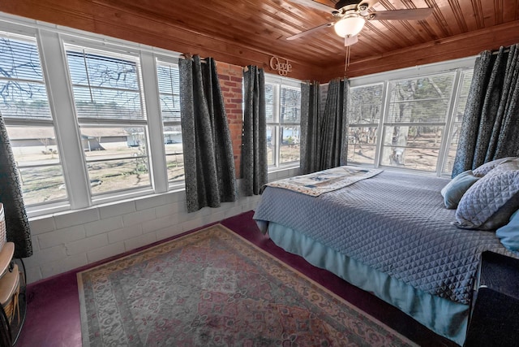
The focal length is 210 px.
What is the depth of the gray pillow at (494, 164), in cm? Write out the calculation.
Opposite edges: (473, 176), (518, 157)
Actual size ~ 38.5 cm
Size in pixels = sqrt((518 - 473)**2 + (176 - 157)**2) = 49 px
Distance = focal length * actual size / size in pixels = 210 * 38.5 / 49 = 165.0 cm
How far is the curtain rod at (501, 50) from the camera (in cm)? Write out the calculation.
Opposite edges: (493, 50), (509, 49)
Actual size ~ 16.4 cm
Size in pixels = sqrt((509 - 493)**2 + (50 - 49)**2) = 16 px
Distance = focal length * actual size / size in pixels = 210 * 16.4 / 16 = 215.2 cm
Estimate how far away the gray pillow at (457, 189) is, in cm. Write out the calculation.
Opposite edges: (471, 170), (444, 206)
Actual size ~ 31.0 cm
Size in pixels = sqrt((471 - 444)**2 + (206 - 170)**2) = 45 px
Distance = focal length * actual size / size in pixels = 210 * 31.0 / 45 = 144.7 cm
